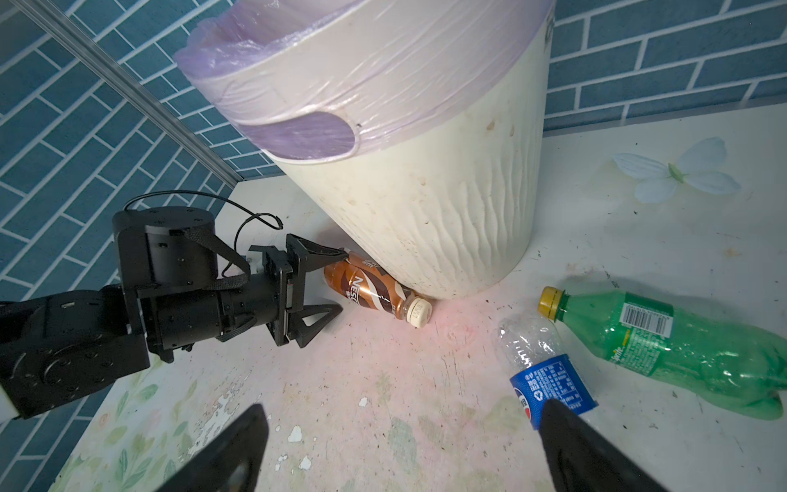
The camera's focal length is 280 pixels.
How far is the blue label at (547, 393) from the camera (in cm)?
22.3
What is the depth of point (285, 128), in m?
0.15
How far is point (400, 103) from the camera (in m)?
0.14
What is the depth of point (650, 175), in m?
0.34
